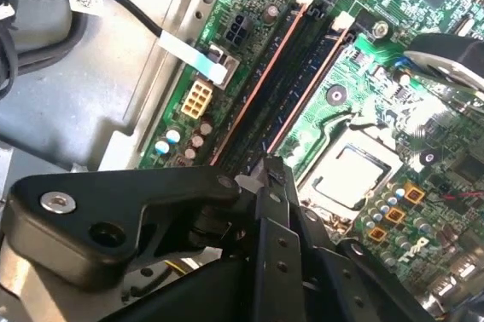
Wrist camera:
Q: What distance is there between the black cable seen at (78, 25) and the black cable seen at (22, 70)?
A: 41 mm
